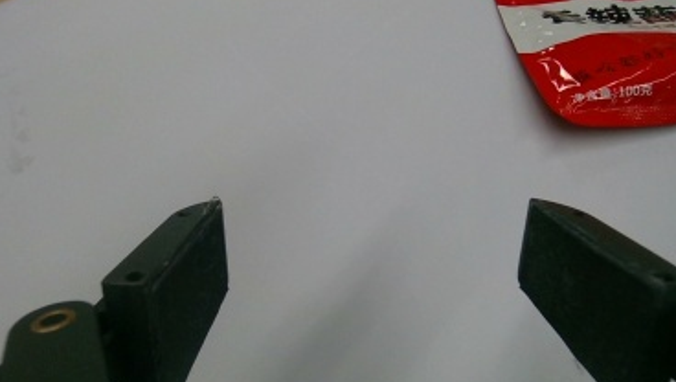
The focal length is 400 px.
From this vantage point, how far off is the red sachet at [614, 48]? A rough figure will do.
0.22m
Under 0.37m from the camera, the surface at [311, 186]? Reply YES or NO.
YES
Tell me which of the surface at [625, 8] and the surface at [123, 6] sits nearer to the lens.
The surface at [625, 8]
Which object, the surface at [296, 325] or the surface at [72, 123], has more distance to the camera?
The surface at [72, 123]
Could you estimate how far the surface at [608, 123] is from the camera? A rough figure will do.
0.20m
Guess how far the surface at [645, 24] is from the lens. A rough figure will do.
0.24m
